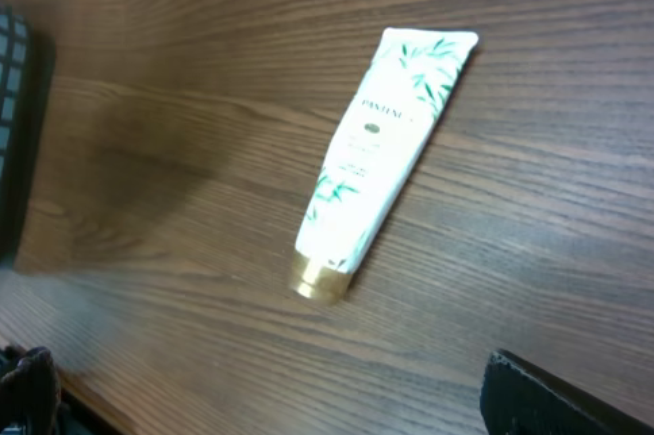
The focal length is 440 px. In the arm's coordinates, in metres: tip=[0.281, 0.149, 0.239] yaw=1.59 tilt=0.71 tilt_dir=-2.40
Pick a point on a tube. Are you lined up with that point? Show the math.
Tube: at (420, 58)
Spot straight below the gripper: (443, 288)
Offset right in the image ~ -0.008 m
Offset up in the image ~ 0.163 m
Image right, in the arm's axes = (cos(yaw), sin(yaw)) = (cos(1.59), sin(1.59)) = (-0.019, 1.000)
Image up, in the arm's axes = (-sin(yaw), cos(yaw)) = (-1.000, -0.019)
Move = offset right * image right + offset up * image up = -0.008 * (-0.019, 1.000) + 0.163 * (-1.000, -0.019) = (-0.163, -0.011) m
Goal = tip + move = (0.281, 0.149) + (-0.163, -0.011) = (0.118, 0.138) m
Length of the move = sqrt((-0.163)**2 + (-0.011)**2) = 0.163 m
Lined up (within 0.02 m)? 0.163 >= 0.02, so no
